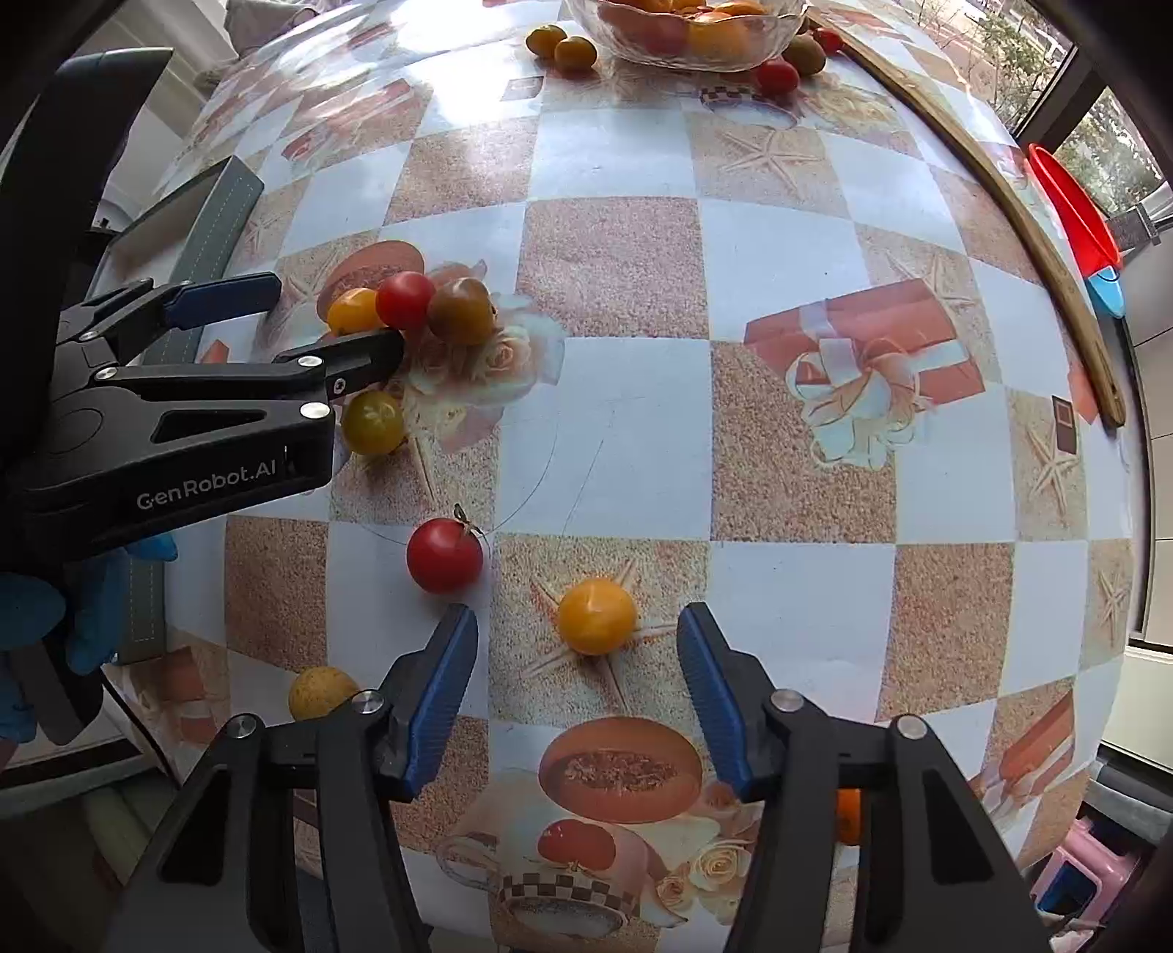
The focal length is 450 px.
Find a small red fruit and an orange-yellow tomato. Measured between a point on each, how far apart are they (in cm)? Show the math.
Small red fruit: pixel (405, 292), depth ~ 13.2 cm
Orange-yellow tomato: pixel (596, 613), depth ~ 11.9 cm
Offset in the image plane ~ 11.8 cm
Depth offset = 13.2 - 11.9 = 1.3 cm
Distance = sqrt(offset in the image plane**2 + depth offset**2) = sqrt(11.8**2 + 1.3**2) = 11.9 cm
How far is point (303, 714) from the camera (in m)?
0.12
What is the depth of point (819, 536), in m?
0.13
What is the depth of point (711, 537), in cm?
13.1
